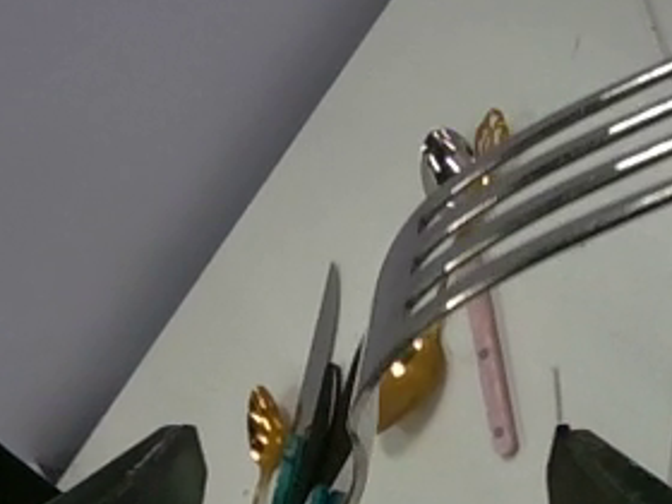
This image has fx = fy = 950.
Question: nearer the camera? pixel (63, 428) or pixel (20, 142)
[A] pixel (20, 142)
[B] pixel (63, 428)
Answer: [A] pixel (20, 142)

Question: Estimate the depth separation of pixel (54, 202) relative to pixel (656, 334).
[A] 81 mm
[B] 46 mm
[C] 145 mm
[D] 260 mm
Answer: [D] 260 mm

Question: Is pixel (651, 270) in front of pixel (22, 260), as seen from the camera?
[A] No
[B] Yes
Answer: [B] Yes

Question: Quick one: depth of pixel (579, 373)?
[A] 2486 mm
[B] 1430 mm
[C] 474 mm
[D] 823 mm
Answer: [C] 474 mm

